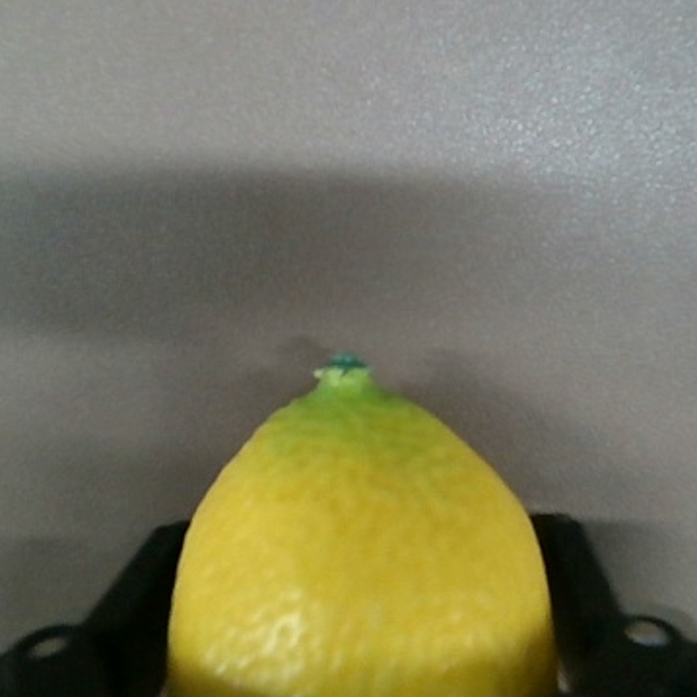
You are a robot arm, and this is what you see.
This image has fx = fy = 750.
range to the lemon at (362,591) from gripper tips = 7 cm
